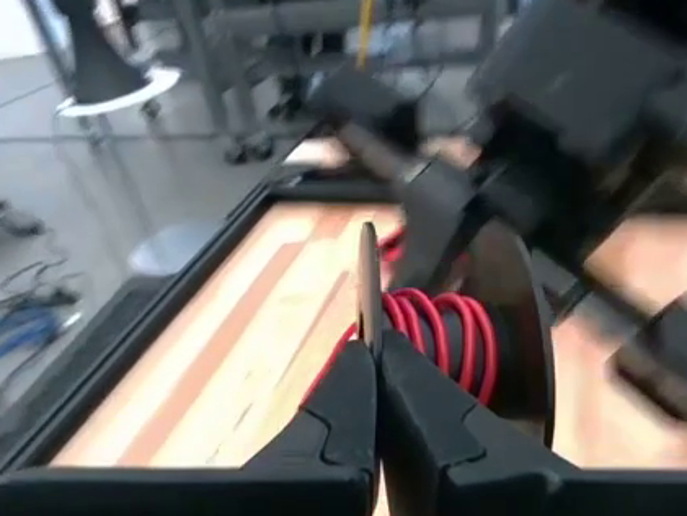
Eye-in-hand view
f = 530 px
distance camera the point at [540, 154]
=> ~19 centimeters.
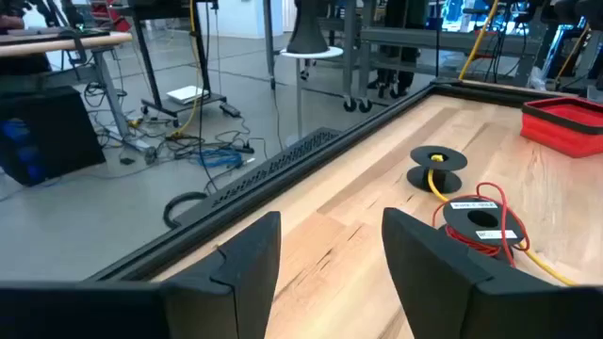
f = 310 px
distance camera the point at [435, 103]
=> ~67 centimeters.
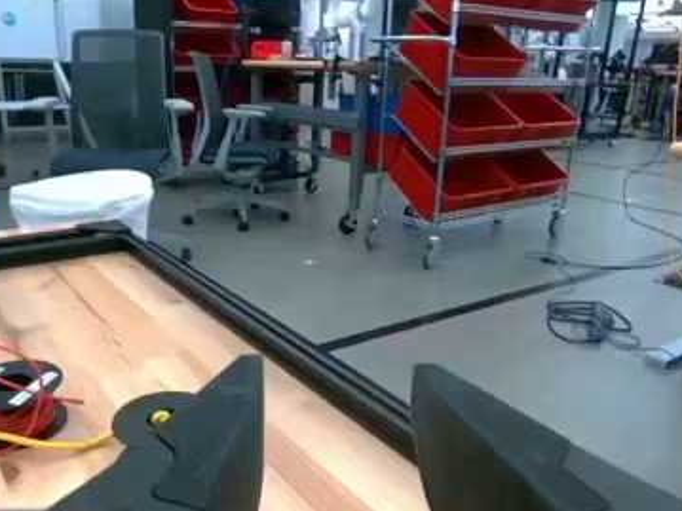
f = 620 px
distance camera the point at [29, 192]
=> ~172 centimeters.
